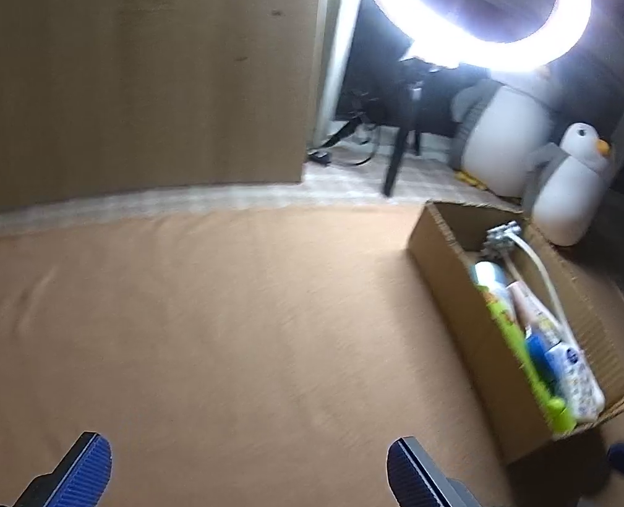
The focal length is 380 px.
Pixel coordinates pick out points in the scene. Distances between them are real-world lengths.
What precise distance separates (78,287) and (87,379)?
0.316ft

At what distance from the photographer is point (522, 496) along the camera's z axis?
0.771 feet

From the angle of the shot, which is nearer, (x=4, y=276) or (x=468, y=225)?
(x=4, y=276)

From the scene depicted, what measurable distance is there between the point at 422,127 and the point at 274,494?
648mm

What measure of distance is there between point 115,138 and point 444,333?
39.3 cm

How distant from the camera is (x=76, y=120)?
337 mm

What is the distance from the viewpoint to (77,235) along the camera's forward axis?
1.104 feet

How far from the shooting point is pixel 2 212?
0.35 metres

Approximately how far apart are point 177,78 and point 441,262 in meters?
0.33

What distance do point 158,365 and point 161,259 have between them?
11.4 cm

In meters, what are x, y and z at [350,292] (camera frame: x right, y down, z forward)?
(0.036, 0.035, 0.354)

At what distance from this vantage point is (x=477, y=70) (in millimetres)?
561

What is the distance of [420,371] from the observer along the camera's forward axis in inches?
11.99

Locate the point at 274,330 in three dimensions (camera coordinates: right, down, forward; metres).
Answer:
(-0.030, 0.062, 0.303)

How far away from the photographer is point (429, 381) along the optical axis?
30.0 centimetres

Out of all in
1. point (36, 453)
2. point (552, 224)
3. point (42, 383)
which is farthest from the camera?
point (552, 224)

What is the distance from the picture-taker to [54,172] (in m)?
0.35

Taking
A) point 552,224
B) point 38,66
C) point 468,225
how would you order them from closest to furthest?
point 38,66, point 468,225, point 552,224

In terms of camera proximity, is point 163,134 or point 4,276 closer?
point 4,276

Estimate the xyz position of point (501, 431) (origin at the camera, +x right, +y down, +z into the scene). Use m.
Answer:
(0.164, 0.135, 0.264)

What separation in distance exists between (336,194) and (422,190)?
0.15 meters

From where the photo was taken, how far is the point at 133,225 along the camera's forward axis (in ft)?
1.19

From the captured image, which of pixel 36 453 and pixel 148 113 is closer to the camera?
pixel 36 453
